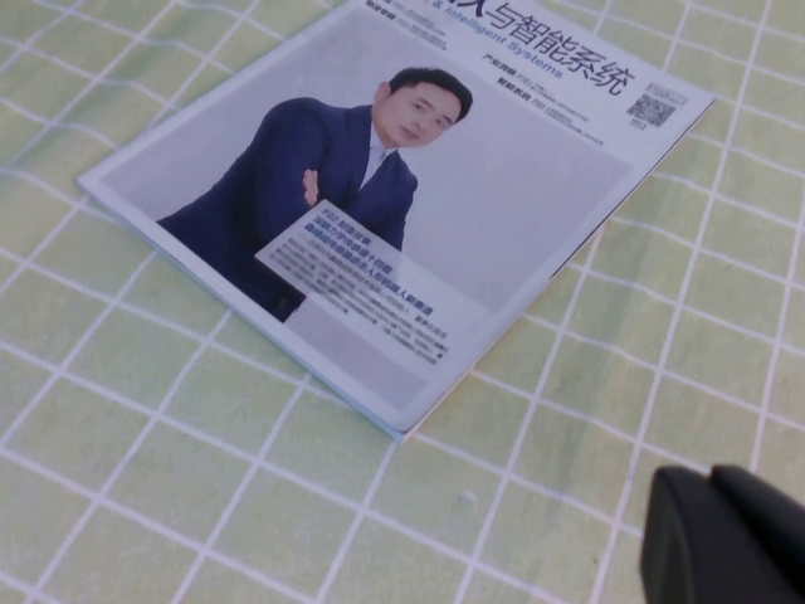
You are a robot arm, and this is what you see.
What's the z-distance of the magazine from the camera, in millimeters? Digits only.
400

